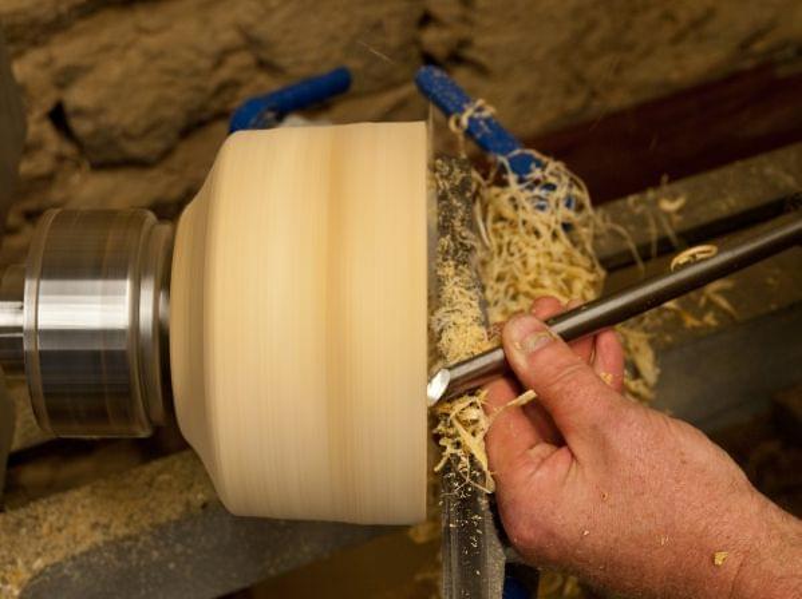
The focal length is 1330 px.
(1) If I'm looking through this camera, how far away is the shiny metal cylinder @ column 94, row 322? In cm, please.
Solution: The depth is 54.7 cm.
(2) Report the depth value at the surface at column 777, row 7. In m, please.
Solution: Maybe 0.961 m.
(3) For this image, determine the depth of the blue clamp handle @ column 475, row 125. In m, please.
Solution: Roughly 0.728 m from the viewpoint.
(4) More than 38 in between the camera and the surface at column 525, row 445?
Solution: no
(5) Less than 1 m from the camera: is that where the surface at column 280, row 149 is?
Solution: yes
